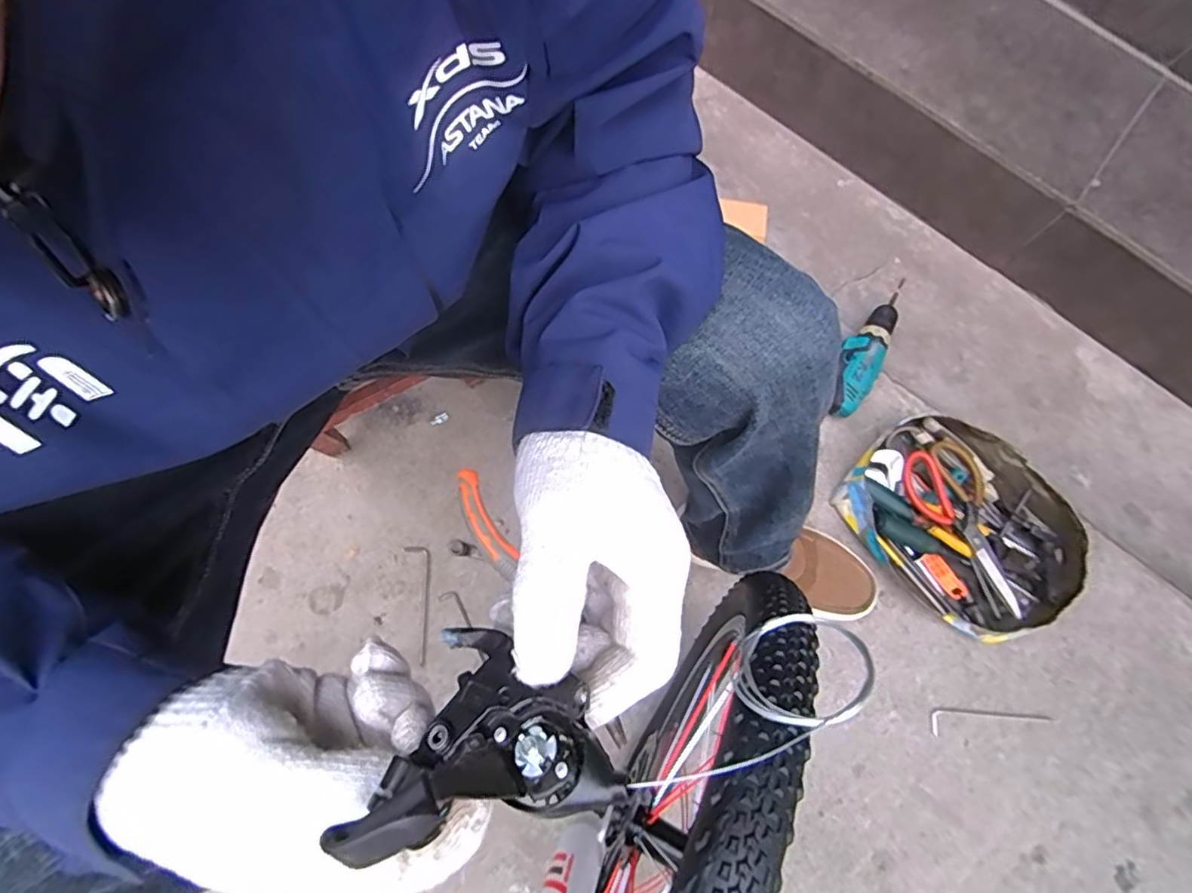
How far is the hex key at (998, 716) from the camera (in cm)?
78.2
